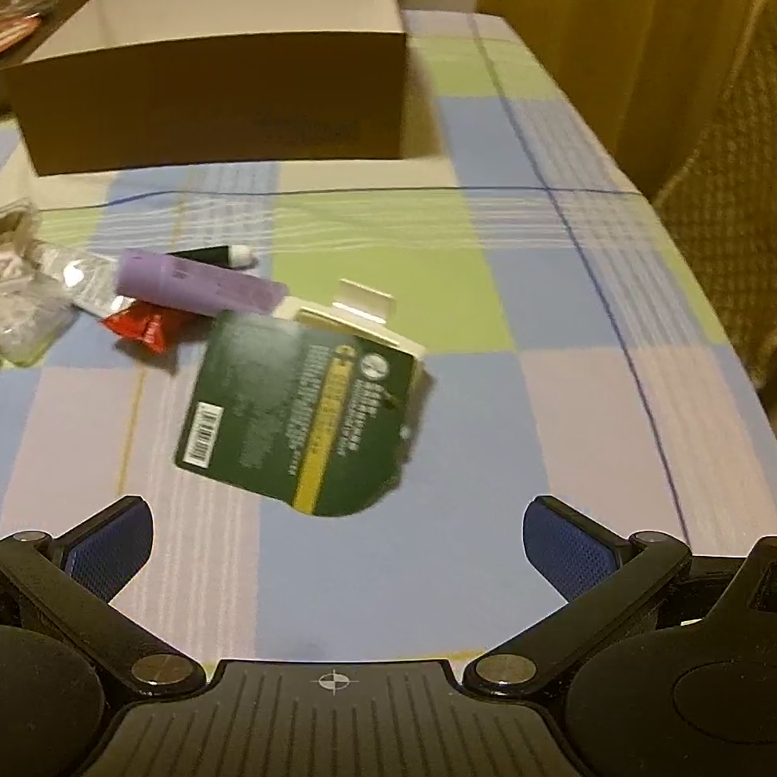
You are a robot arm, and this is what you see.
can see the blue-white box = no
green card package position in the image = (303, 412)
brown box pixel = (218, 77)
